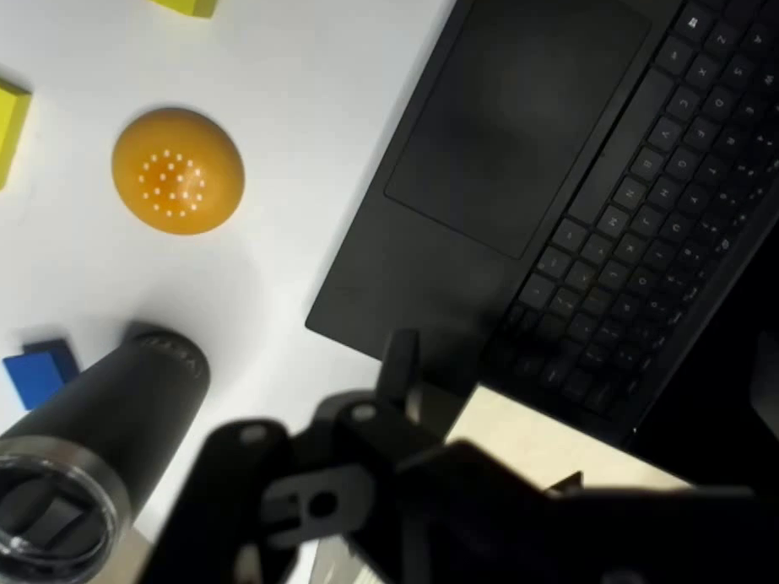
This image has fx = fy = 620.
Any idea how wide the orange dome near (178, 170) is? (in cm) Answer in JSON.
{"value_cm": 6.9}
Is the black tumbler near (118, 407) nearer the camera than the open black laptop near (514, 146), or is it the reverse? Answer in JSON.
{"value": "black tumbler"}
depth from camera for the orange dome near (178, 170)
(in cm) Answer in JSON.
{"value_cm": 33.5}
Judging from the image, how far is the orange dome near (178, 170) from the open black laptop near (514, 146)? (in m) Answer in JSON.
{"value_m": 0.184}
